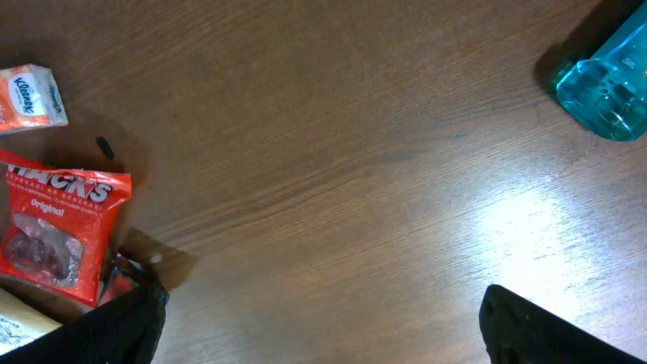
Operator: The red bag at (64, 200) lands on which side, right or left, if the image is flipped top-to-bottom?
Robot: Left
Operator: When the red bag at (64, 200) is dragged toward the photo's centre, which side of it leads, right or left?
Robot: Right
